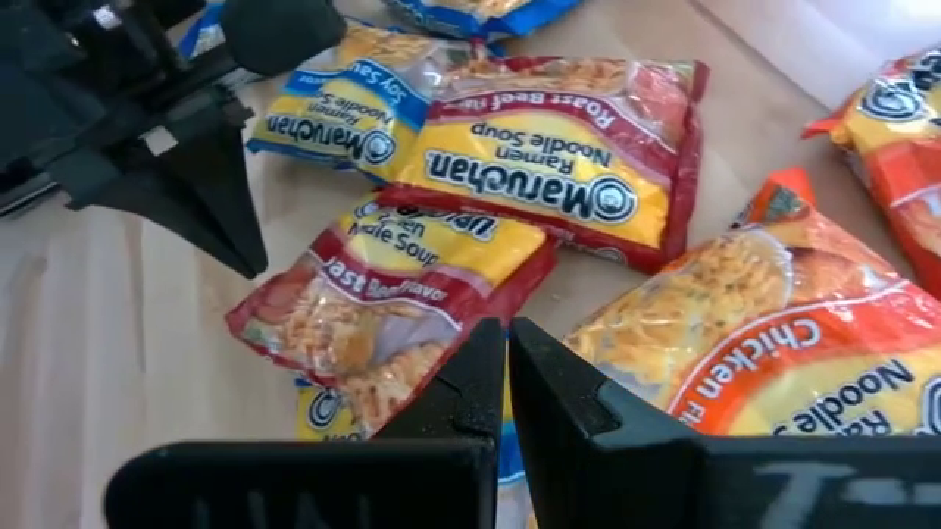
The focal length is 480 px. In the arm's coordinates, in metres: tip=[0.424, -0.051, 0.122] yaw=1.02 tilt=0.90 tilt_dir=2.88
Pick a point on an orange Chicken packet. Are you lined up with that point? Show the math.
Orange Chicken packet: pixel (765, 331)
Spot straight below the gripper: (583, 429)
Offset right in the picture ≈ 0.071 m
Offset up in the picture ≈ 0.025 m
Picture right, in the arm's axes = (cos(yaw), sin(yaw)) = (cos(1.02), sin(1.02)) = (0.523, 0.852)
Picture up, in the arm's axes = (-sin(yaw), cos(yaw)) = (-0.852, 0.523)
Move = offset right × picture right + offset up × picture up = 0.071 × (0.523, 0.852) + 0.025 × (-0.852, 0.523) = (0.016, 0.074) m
Target = tip + move = (0.424, -0.051) + (0.016, 0.074) = (0.440, 0.023) m
Distance to move = √(0.016² + 0.074²) = 0.076 m
Lined up (within 0.02 m)? 0.076 ≥ 0.02, so no
